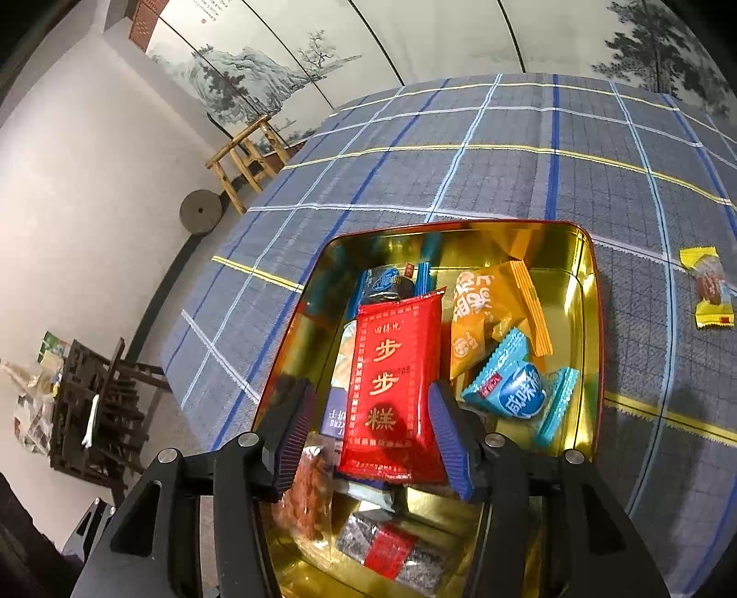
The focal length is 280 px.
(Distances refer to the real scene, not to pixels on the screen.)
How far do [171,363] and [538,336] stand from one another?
464 mm

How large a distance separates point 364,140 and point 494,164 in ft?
0.781

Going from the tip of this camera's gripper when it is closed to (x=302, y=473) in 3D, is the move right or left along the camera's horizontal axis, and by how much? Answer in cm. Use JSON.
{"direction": "left", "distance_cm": 3.9}

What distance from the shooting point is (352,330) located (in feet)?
0.647

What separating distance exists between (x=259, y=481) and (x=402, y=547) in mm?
86

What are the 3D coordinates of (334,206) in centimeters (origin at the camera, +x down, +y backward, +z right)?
(-12.7, -32.3, -4.3)

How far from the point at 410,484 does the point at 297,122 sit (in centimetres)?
182.5

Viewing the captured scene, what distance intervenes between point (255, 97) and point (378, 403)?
6.149 feet

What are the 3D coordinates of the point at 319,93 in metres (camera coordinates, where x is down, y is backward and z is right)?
(-1.130, -1.129, -0.261)

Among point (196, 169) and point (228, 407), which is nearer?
point (228, 407)

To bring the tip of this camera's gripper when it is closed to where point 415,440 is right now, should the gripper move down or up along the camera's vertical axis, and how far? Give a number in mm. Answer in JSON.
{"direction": "down", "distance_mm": 25}

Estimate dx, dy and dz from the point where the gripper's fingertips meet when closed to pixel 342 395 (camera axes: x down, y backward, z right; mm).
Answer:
(18, -48, -19)

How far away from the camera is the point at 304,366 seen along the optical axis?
0.626ft

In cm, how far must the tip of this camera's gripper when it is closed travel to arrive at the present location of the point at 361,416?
2.9

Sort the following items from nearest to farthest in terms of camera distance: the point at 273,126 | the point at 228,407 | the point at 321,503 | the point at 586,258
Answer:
the point at 586,258 < the point at 321,503 < the point at 228,407 < the point at 273,126

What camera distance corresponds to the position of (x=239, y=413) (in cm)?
23.8

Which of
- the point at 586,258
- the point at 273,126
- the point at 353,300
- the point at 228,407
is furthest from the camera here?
the point at 273,126

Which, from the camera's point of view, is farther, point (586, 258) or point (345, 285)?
point (345, 285)

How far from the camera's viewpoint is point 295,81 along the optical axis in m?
1.080

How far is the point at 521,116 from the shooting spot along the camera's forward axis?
0.253 metres

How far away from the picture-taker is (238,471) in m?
0.061

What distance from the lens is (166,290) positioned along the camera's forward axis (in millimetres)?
2446

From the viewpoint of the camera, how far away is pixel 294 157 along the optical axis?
503 mm

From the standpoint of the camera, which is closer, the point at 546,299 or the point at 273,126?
the point at 546,299

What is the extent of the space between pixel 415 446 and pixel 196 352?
32.6 cm

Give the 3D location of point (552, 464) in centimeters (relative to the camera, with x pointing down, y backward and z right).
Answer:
(4.6, -6.4, 5.6)

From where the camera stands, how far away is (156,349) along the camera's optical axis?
6.694 ft
